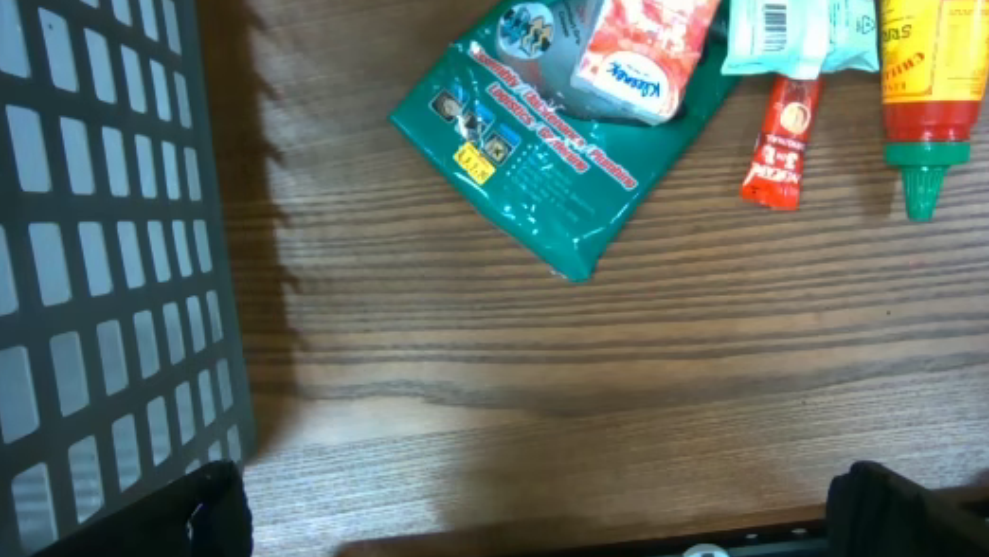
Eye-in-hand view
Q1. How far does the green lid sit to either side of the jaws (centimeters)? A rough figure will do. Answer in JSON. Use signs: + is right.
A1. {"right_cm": 20}

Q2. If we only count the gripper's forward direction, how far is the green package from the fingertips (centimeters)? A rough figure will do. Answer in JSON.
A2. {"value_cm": 26}

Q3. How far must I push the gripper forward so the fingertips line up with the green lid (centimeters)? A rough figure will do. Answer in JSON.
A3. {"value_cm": 25}

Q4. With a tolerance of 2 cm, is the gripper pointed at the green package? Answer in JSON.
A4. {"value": true}

